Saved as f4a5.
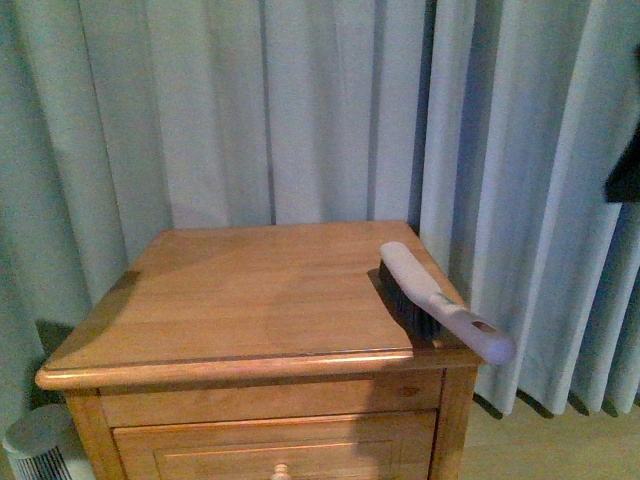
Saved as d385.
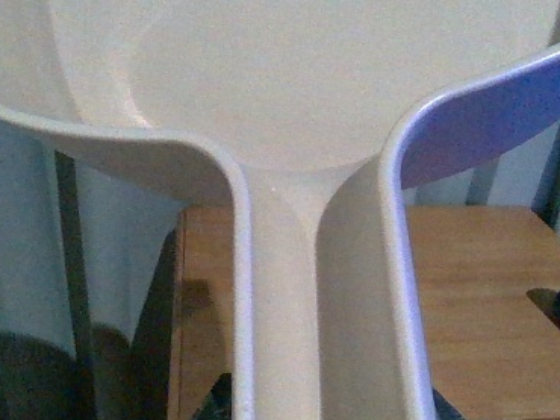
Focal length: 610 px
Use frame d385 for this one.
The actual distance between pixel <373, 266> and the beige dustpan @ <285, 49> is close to 12 cm.
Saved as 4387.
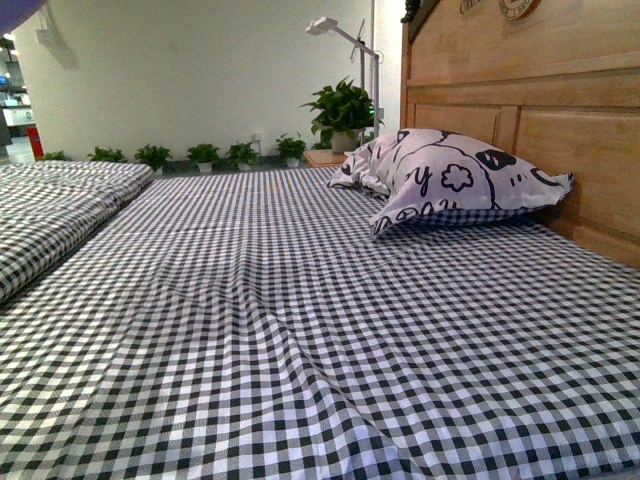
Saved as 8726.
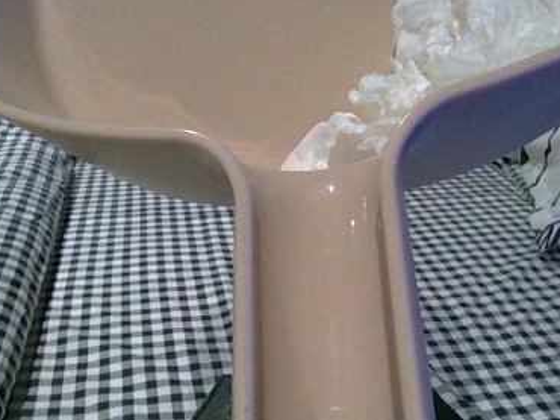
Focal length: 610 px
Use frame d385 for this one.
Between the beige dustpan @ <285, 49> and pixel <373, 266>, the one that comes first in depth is pixel <373, 266>.
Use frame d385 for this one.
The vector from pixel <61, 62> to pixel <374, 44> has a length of 10 cm.
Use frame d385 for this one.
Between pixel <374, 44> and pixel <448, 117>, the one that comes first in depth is pixel <448, 117>.
